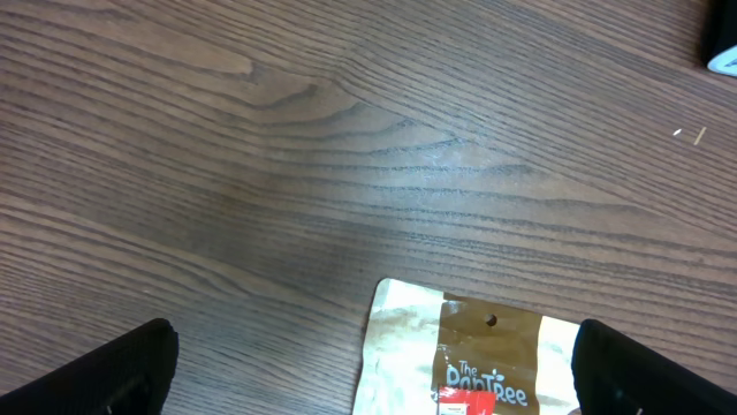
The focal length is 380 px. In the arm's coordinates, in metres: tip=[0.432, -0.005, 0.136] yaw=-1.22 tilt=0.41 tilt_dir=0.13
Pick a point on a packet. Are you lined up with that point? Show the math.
Packet: pixel (449, 340)
Going straight down, the gripper lands at: (347, 247)
Gap right in the image ~ 0.067 m
Gap up in the image ~ -0.061 m
Image right, in the arm's axes = (cos(yaw), sin(yaw)) = (cos(-1.22), sin(-1.22)) = (0.344, -0.939)
Image up, in the arm's axes = (-sin(yaw), cos(yaw)) = (0.939, 0.344)
Move = gap right * image right + gap up * image up = 0.067 * (0.344, -0.939) + (-0.061) * (0.939, 0.344) = (-0.034, -0.084) m
Goal = tip + move = (0.432, -0.005) + (-0.034, -0.084) = (0.398, -0.089) m
Length of the move = sqrt((-0.034)**2 + (-0.084)**2) = 0.091 m
Lined up (within 0.02 m)? 0.091 >= 0.02, so no
